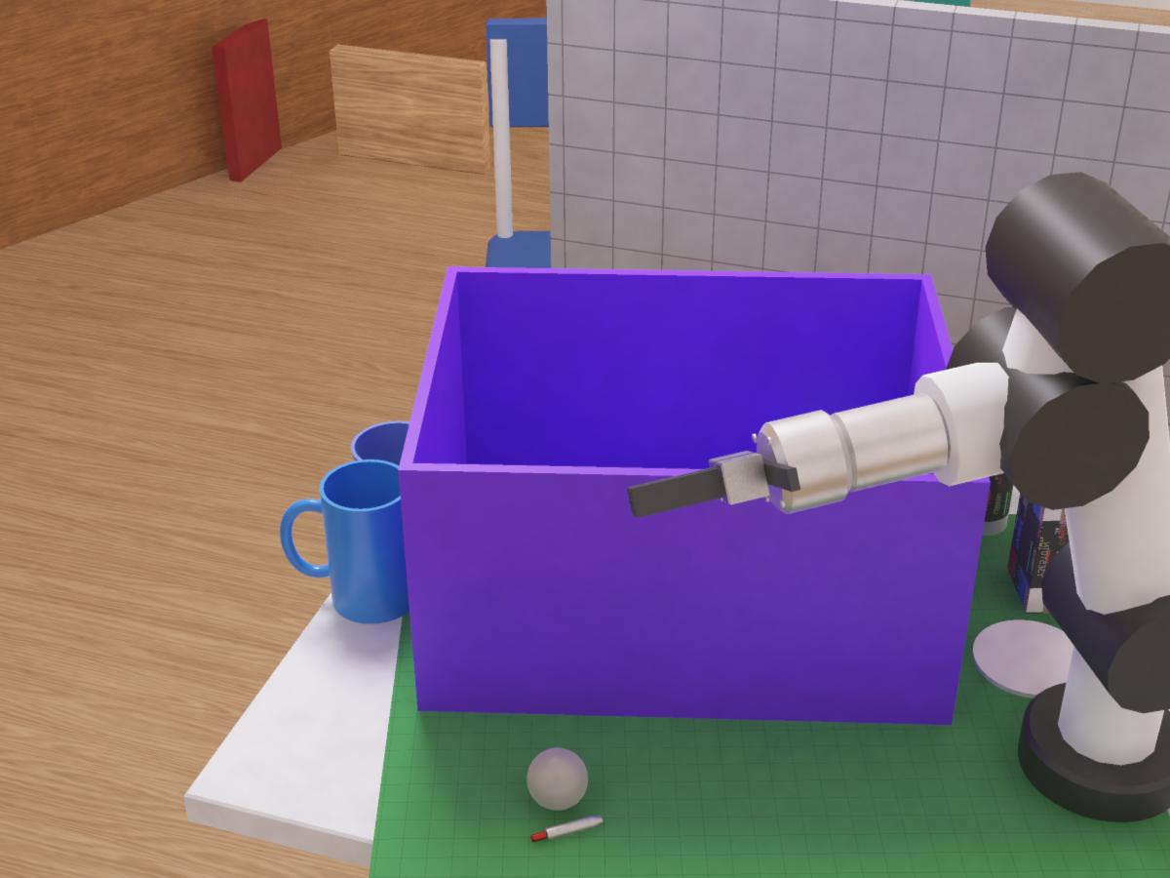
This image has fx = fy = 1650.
The coaster near (1023,656) sits 1.29m from the camera.
The coaster near (1023,656) lies at a distance from the ball near (557,778) of about 0.40m.
Judging by eye, the mug near (358,540) is 1.29m from the camera.
